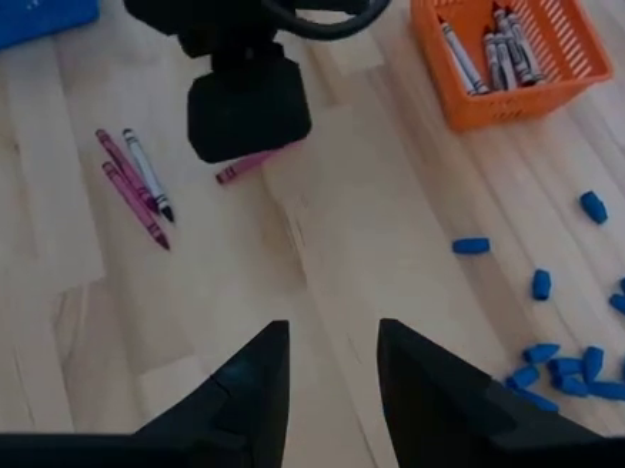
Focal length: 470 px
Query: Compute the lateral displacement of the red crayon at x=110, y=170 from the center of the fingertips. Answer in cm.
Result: 15.2 cm to the left
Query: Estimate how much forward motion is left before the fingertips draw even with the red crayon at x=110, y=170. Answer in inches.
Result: about 10.8 in
